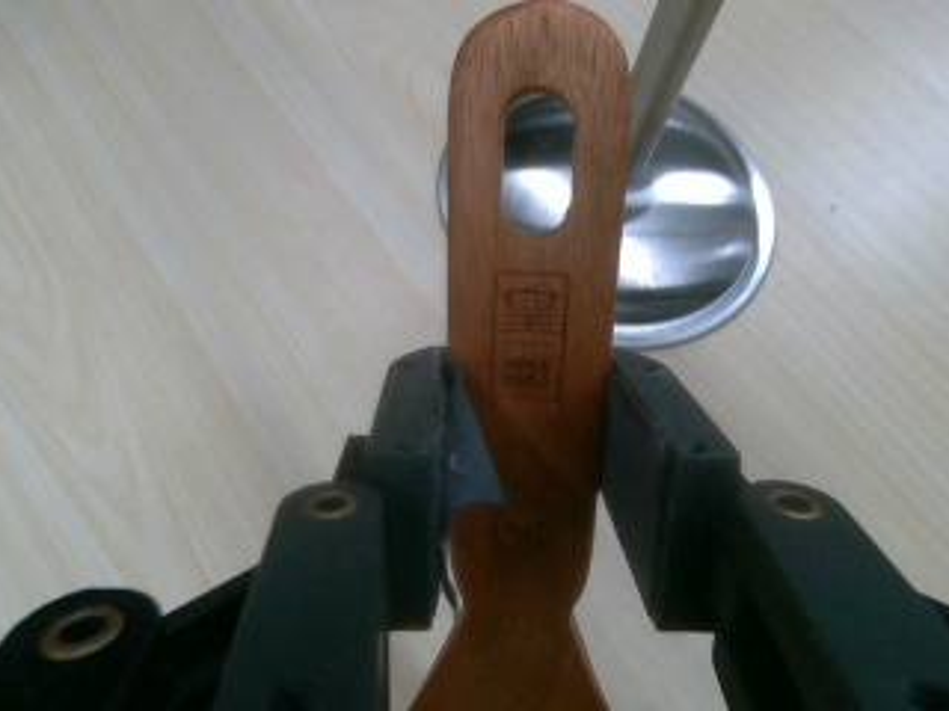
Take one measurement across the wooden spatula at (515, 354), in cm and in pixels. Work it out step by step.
Physical size ≈ 2.2 cm
Endpoints: (455, 352), (609, 359)
Size in pixels = sqrt((609 - 455)^2 + (359 - 352)^2) = 154 px
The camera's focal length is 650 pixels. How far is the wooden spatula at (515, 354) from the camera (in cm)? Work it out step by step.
Depth = focal length * physical size / size in pixels = 650 * 2.2 / 154 = 9.3 cm
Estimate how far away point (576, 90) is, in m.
0.09
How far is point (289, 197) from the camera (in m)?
0.27
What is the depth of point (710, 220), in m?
0.28
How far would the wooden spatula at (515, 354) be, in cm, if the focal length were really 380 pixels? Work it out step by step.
Depth = focal length * physical size / size in pixels = 380 * 2.2 / 154 = 5.4 cm
